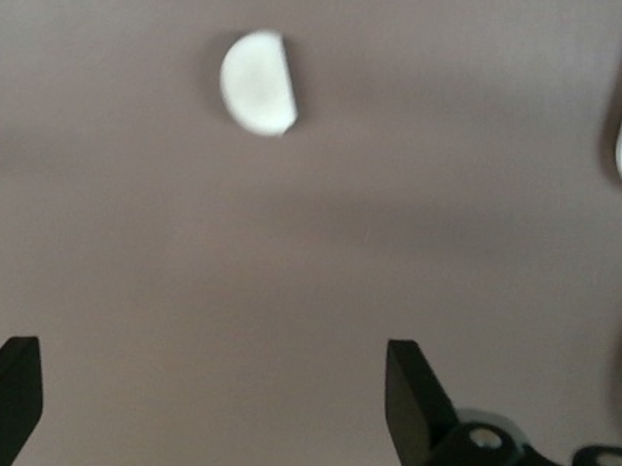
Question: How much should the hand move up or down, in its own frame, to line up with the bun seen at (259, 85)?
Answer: 85 millimetres up

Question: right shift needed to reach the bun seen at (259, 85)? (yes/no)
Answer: Yes

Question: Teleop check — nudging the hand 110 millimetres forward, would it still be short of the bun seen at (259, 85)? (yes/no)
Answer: Yes

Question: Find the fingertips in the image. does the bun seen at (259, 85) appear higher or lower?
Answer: Higher

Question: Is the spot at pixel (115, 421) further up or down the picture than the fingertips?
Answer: Down

